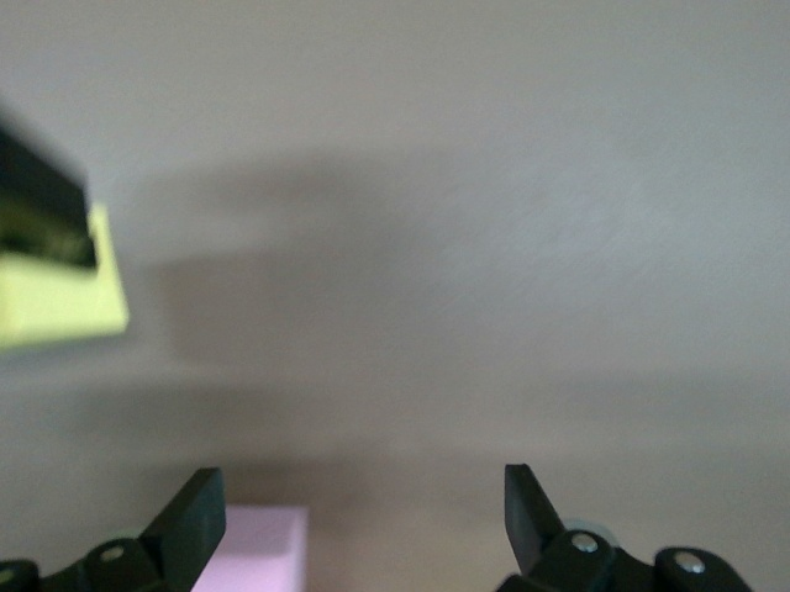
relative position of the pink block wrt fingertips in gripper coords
2.4 inches left, 3.4 inches down, 3.1 inches forward
